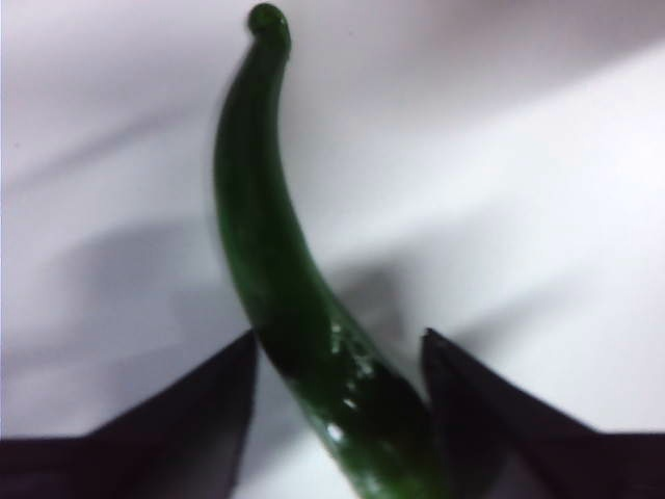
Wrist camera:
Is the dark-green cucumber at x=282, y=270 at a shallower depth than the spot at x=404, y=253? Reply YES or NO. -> YES
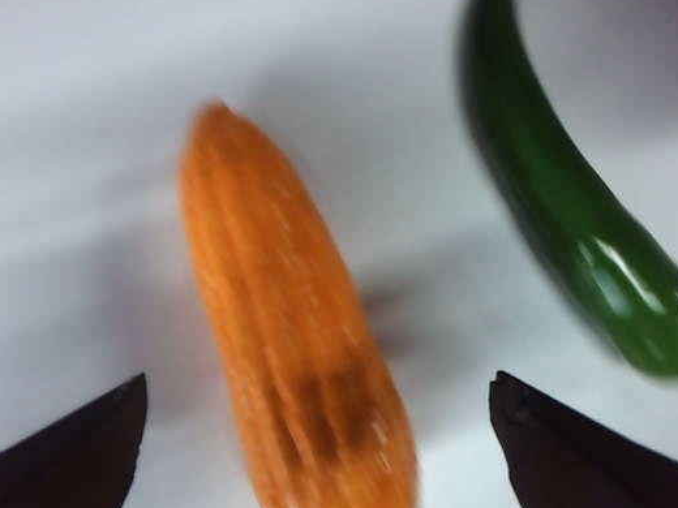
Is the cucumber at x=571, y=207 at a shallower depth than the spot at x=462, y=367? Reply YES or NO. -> YES
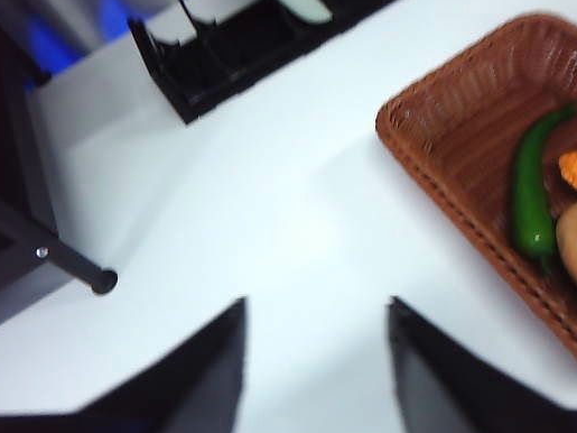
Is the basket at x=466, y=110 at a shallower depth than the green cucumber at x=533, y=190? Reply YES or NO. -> NO
